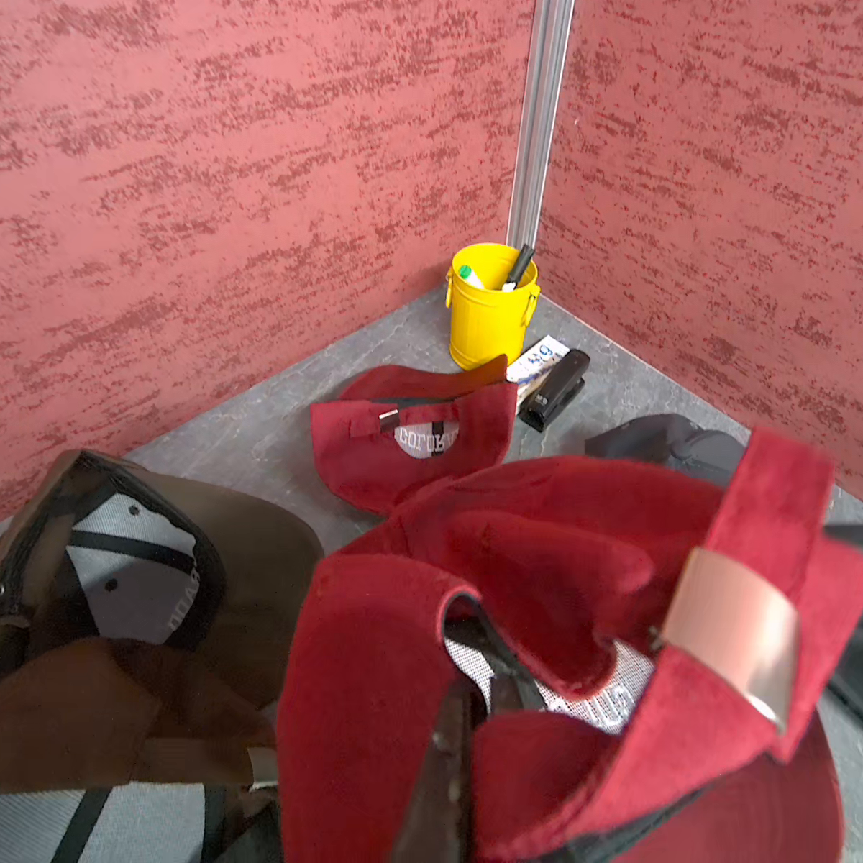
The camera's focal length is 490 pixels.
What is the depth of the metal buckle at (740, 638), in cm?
8.4
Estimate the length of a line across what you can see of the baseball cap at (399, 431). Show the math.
Actual span ≈ 18.9 cm
Edges: (316, 469), (510, 382)
Apparent span = sqrt((510 - 316)^2 + (469 - 382)^2) = 213 px
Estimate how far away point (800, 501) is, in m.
0.09
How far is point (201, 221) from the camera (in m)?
0.42
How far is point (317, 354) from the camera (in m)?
0.60
